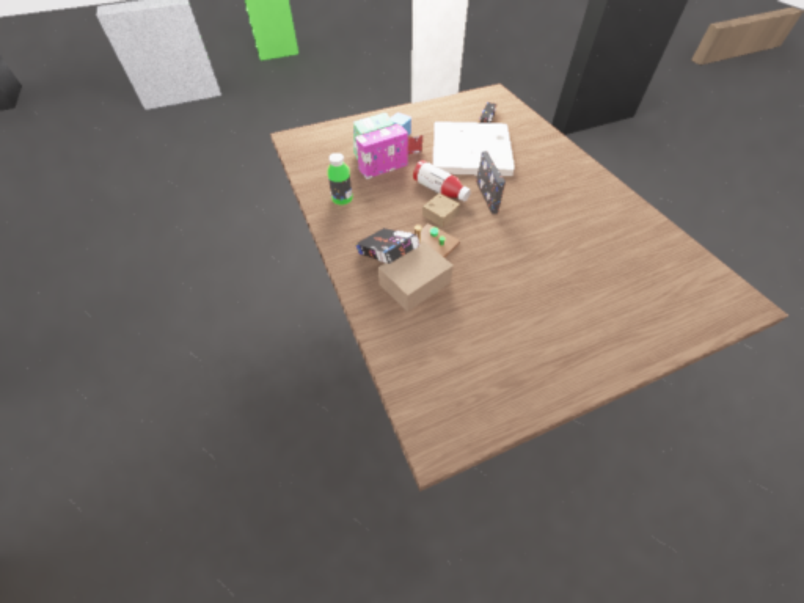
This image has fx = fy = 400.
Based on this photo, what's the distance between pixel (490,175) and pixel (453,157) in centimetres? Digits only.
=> 18.0
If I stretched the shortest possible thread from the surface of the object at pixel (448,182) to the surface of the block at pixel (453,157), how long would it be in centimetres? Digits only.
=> 2.1
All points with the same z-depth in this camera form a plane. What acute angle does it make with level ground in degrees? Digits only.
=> 38
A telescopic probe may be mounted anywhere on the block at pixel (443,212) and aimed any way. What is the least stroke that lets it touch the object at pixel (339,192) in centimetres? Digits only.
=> 18.3
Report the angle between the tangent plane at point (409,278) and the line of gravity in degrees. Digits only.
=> 90
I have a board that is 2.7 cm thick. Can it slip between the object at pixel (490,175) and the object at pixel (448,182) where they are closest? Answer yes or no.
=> Yes
